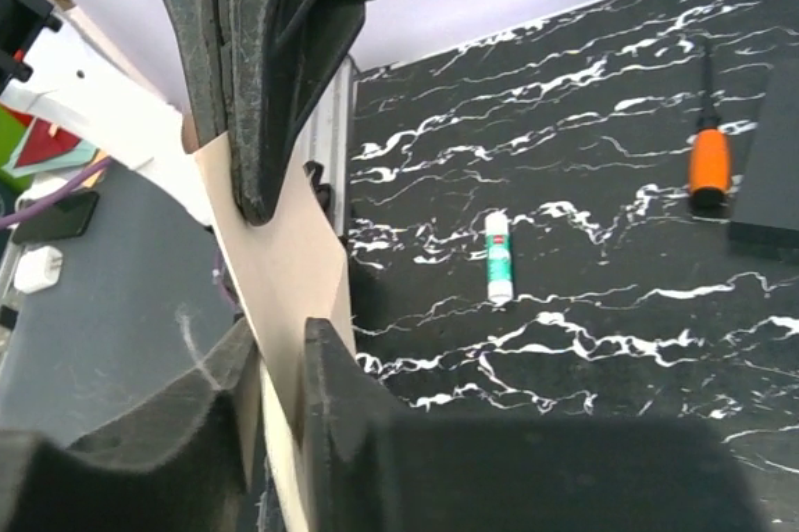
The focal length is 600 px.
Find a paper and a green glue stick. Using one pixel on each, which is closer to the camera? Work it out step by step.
Paper: pixel (282, 254), depth ≈ 15.4 cm
Green glue stick: pixel (499, 278), depth ≈ 51.7 cm
Compare the depths: 15.4 < 51.7
Closer to the camera: paper
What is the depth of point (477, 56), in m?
0.676
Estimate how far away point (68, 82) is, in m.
0.434
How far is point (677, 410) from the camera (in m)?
0.421
